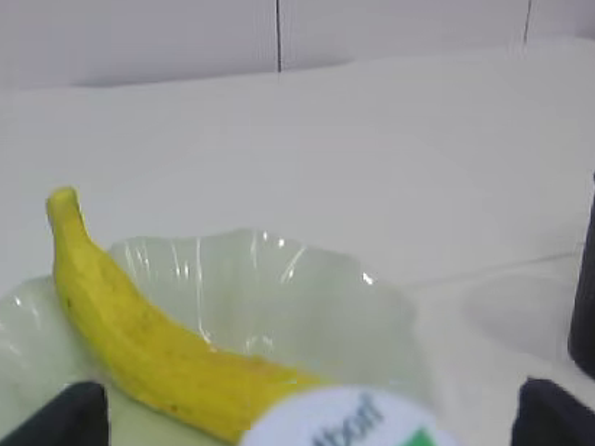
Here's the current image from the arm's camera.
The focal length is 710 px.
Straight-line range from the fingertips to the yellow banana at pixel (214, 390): 8.5 in.
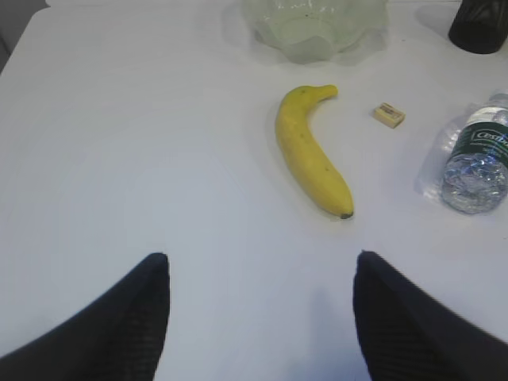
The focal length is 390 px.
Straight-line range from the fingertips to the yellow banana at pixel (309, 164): 11.2 in.
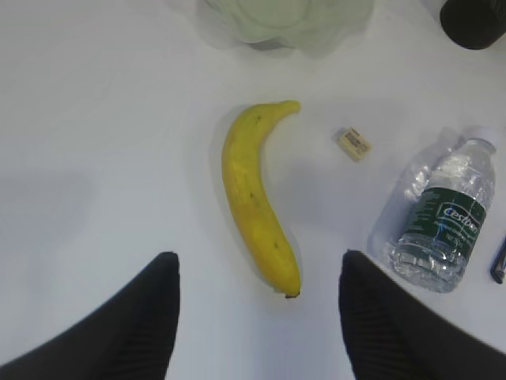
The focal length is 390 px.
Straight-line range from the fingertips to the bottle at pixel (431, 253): 10.4 in.
